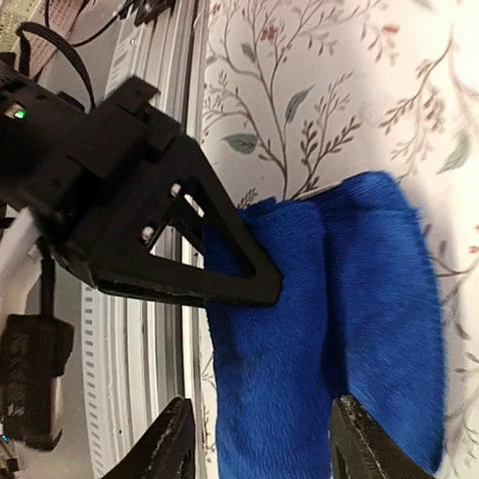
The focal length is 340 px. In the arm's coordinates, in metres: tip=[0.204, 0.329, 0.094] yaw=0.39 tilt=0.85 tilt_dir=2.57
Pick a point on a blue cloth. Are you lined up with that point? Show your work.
Blue cloth: at (352, 326)
Spot straight below the gripper: (339, 373)
Error right in the image ~ 0.007 m
Error up in the image ~ 0.022 m
Image right, in the arm's axes = (cos(yaw), sin(yaw)) = (cos(0.39), sin(0.39)) = (0.925, 0.380)
Image up, in the arm's axes = (-sin(yaw), cos(yaw)) = (-0.380, 0.925)
Move = error right * image right + error up * image up = 0.007 * (0.925, 0.380) + 0.022 * (-0.380, 0.925) = (-0.002, 0.023) m
New position = tip + move = (0.204, 0.329) + (-0.002, 0.023) = (0.202, 0.352) m
Length of the move = sqrt((-0.002)**2 + 0.023**2) = 0.023 m
Lined up (within 0.02 m)? 0.023 >= 0.02, so no
